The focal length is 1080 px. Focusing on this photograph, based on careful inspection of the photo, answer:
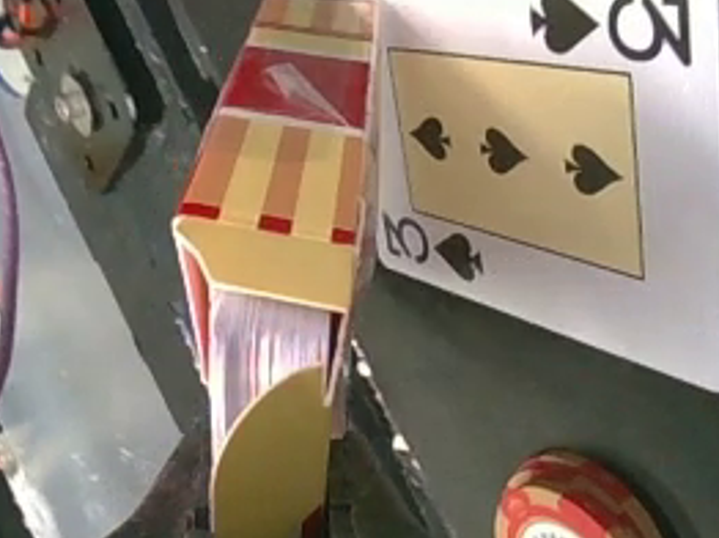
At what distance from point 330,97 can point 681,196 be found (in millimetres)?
53

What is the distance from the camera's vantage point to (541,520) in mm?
193

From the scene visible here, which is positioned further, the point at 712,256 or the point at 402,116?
the point at 402,116

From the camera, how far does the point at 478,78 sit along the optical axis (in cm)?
18.5

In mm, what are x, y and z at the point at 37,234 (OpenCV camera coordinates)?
(-140, -15, 459)

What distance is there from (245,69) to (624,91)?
56 millimetres

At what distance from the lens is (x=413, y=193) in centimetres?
21.4

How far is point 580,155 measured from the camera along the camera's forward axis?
17.2cm

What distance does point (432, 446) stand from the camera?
0.243 m

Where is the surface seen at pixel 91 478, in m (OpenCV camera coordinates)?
(-0.140, 0.110, 0.551)

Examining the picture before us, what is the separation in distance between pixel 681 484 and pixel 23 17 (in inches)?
9.97

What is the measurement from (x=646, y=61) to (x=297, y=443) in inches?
3.19

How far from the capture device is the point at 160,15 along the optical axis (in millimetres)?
304

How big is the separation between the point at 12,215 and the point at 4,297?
35 millimetres

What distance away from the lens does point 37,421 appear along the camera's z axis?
0.616m

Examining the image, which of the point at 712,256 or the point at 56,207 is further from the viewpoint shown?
the point at 56,207

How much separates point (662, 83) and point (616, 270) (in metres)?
0.033

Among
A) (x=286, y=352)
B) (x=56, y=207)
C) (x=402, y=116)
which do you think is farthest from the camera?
(x=56, y=207)

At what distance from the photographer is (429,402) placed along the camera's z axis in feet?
0.779

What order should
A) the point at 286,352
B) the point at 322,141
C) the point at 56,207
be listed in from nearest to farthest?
the point at 286,352 < the point at 322,141 < the point at 56,207

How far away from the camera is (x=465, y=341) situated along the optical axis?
0.712 ft

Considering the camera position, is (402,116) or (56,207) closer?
(402,116)

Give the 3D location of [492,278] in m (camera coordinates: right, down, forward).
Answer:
(0.024, 0.002, 0.203)
